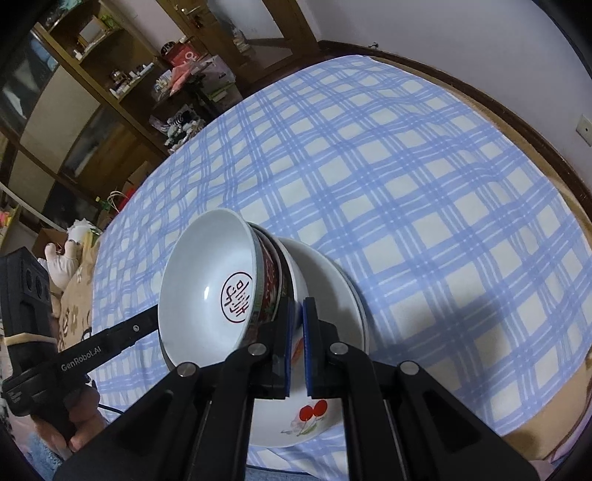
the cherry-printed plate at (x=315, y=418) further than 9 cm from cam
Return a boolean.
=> True
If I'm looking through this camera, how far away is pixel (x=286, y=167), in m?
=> 0.260 m.
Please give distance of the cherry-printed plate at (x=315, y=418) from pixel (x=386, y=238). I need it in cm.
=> 15.2 cm.
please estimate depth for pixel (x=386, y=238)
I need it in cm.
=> 17.8 cm.
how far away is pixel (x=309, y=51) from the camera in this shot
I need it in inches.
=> 56.2 in.
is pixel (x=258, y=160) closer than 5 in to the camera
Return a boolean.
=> False
